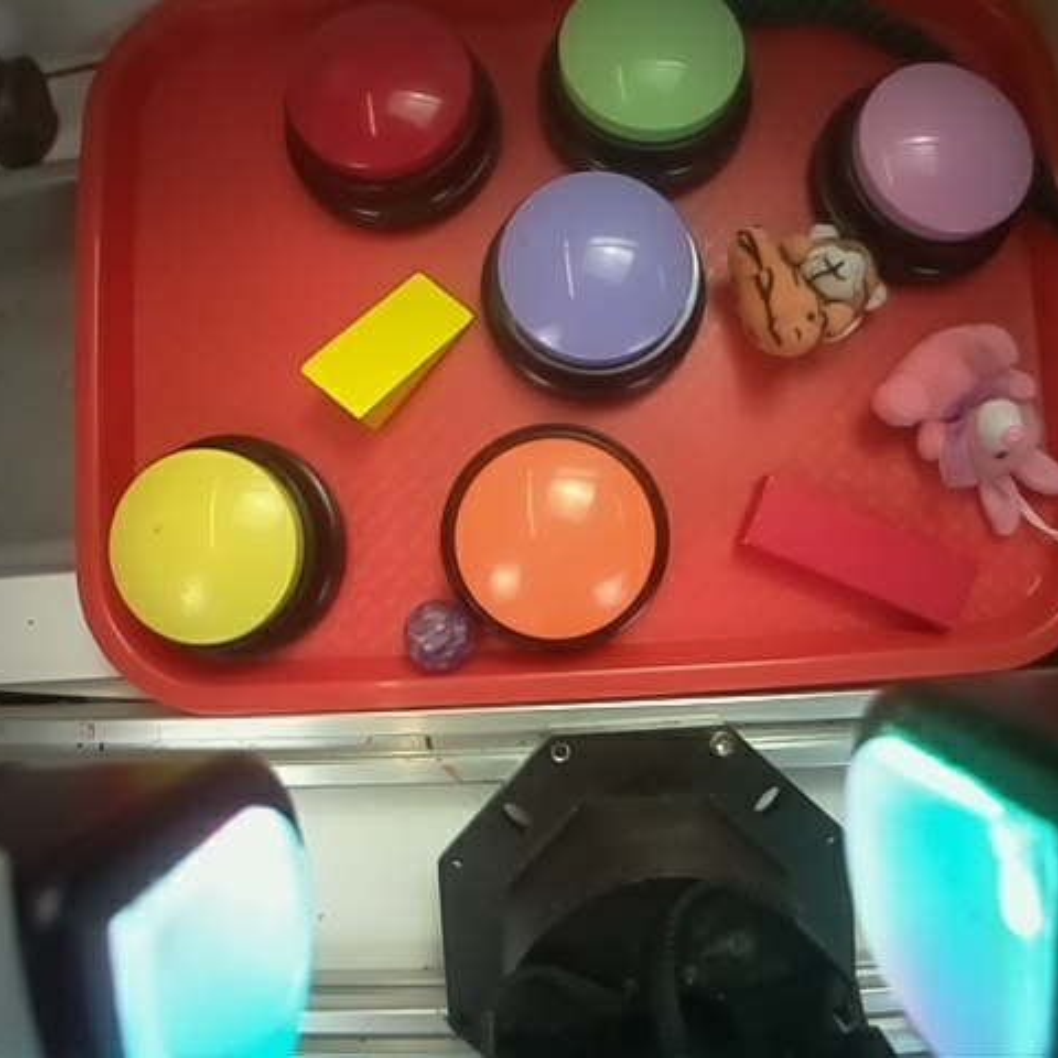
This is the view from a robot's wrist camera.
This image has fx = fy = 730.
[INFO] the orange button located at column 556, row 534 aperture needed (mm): 81
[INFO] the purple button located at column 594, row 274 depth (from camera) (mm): 259
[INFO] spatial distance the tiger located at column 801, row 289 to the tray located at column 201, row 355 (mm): 238
